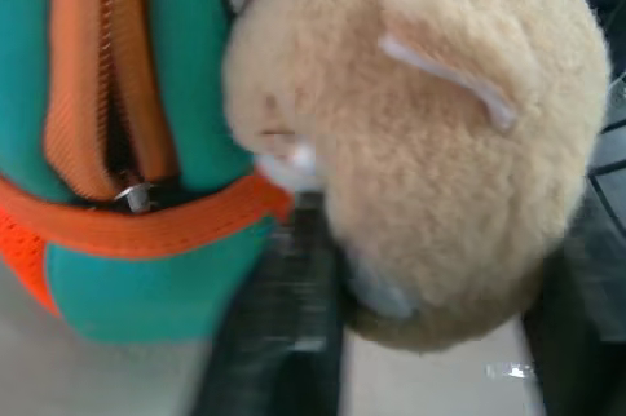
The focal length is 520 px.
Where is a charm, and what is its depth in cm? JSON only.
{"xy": [417, 105], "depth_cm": 6.4}
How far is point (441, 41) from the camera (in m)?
0.062
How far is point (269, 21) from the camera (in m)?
0.068
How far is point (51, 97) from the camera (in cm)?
8.4
